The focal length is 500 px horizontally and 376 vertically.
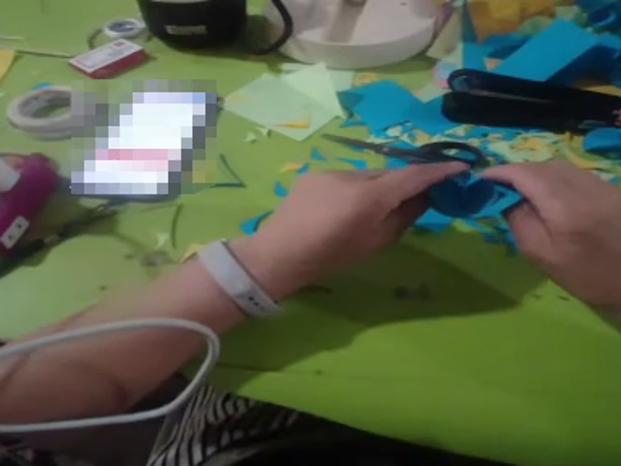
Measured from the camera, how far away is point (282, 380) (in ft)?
1.02

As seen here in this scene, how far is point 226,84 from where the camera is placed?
47.2cm

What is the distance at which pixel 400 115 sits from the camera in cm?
44.3

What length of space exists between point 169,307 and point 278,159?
19.7 cm

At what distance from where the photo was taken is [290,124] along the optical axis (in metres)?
0.44

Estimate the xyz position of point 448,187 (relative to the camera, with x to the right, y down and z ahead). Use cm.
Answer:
(7.8, -3.4, 28.3)

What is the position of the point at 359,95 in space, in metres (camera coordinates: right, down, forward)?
(0.047, -0.174, 0.462)

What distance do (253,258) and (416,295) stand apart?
119mm

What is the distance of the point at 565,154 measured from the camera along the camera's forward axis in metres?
0.42

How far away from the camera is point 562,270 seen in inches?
10.59

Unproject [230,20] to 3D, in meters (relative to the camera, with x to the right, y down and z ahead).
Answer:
(-0.082, -0.284, 0.477)

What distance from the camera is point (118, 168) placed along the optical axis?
0.40m

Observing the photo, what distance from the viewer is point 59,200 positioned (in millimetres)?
390

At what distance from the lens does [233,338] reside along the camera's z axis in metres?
0.33

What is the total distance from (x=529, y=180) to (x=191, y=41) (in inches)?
15.83
